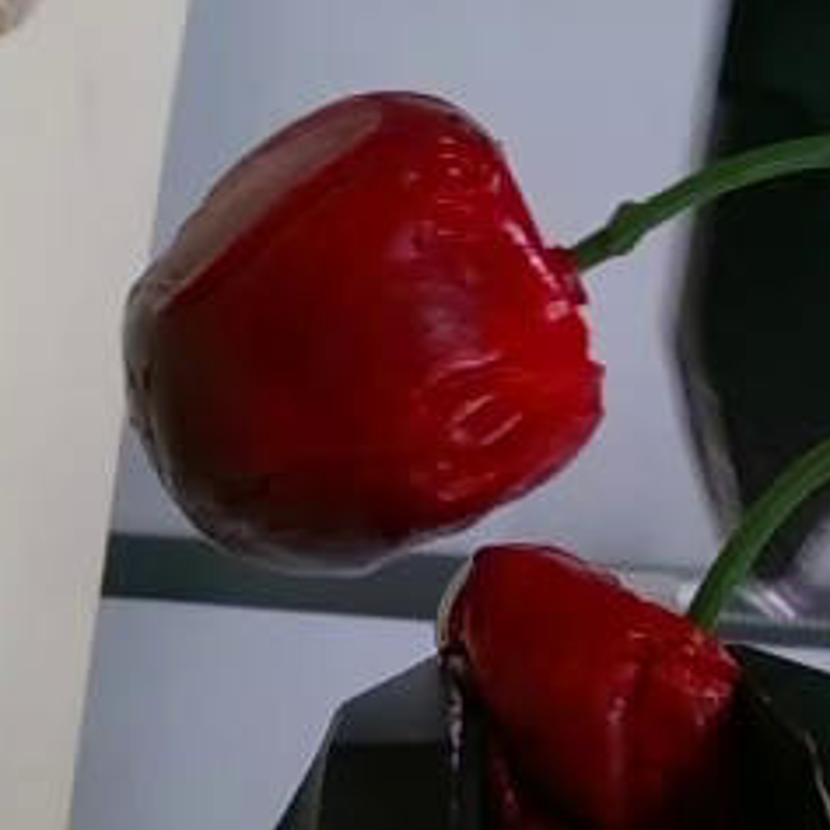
the red fruit seen at (362, 365) camera distance ... 85 millimeters
the red fruit seen at (362, 365) measured width ... 29 millimeters
